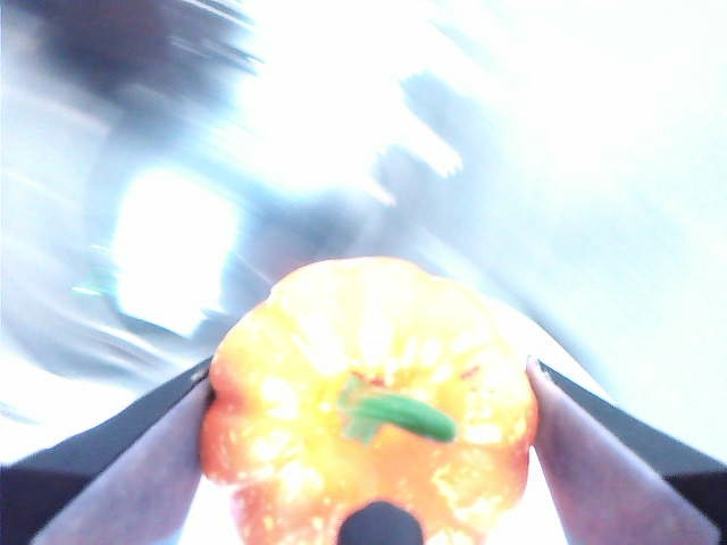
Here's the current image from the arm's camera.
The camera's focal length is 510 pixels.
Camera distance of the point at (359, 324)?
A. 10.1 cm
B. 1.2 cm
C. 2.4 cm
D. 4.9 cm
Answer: A
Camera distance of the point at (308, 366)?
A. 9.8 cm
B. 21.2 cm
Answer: A
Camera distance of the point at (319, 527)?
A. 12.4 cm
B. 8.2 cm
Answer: B
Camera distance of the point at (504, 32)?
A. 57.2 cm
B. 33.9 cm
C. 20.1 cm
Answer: B
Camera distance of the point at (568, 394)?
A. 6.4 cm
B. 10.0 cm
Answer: B
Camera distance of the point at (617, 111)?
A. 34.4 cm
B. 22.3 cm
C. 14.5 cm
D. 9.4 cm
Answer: A
